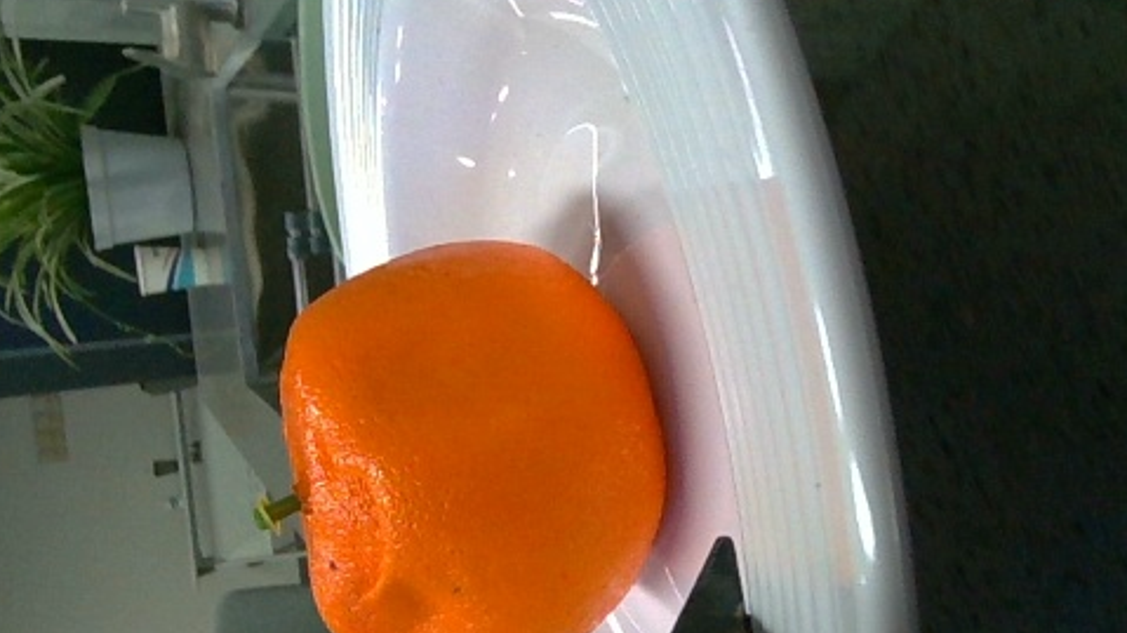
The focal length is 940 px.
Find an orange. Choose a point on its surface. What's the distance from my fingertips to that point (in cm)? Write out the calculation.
Where the fingertips would meet: at (752, 563), depth ≈ 10.0 cm
Orange: at (476, 436), depth ≈ 13.5 cm
Ahead = object depth − fingertip depth = 13.5 − 10.0 = 3.5 cm
Right of the fingertips ≈ -3.7 cm
Down from the fingertips ≈ -1.0 cm
Straight-line distance = √(ahead² + right² + down²) = √(3.5² + (-3.7)² + (-1.0)²) = 5.2 cm
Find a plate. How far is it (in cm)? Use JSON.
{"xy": [565, 64], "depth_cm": 16.2}
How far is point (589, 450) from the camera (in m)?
0.143
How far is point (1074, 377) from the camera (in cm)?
14.6
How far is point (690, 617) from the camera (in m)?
0.087
